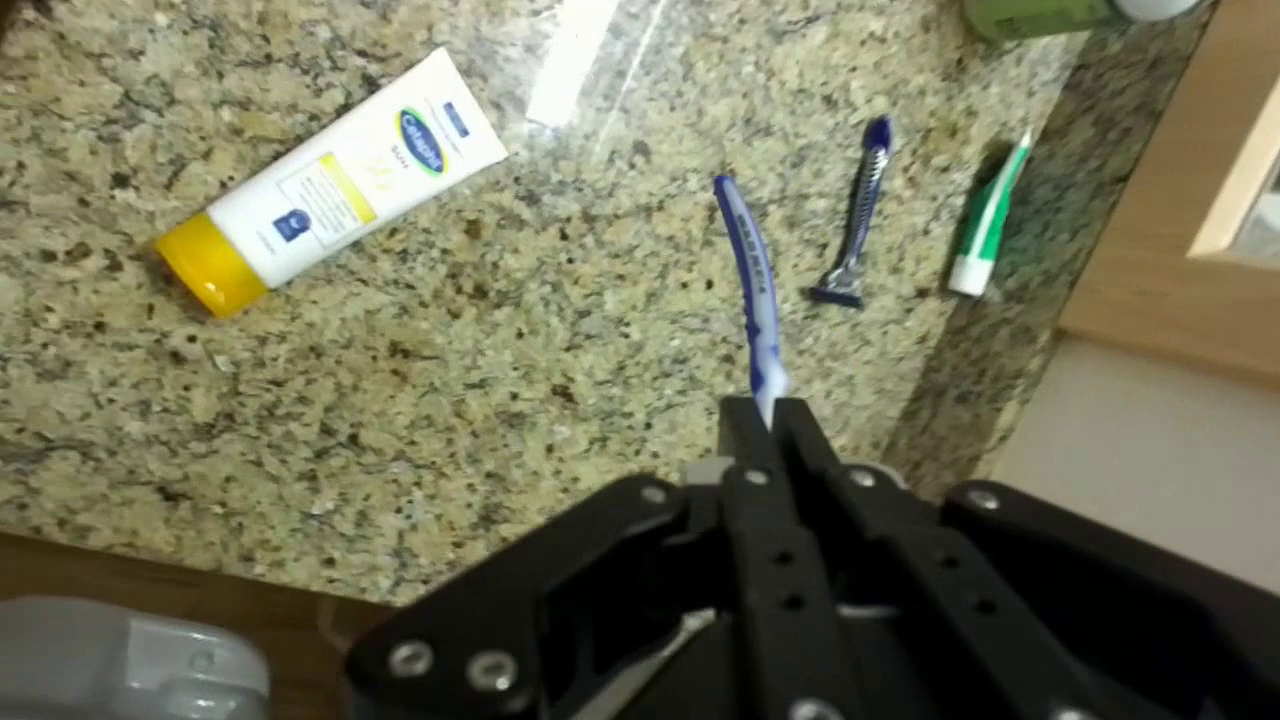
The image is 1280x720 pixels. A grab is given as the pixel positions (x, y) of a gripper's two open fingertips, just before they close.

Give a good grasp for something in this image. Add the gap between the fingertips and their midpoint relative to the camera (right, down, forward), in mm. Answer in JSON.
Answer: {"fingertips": [[288, 120], [390, 244]], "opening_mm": 73, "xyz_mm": [-147, -88, 363]}

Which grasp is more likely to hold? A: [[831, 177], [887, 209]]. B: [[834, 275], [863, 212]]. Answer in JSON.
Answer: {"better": "A", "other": "too_narrow"}

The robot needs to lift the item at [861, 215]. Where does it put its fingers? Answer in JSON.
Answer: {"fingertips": [[824, 232], [872, 255]]}

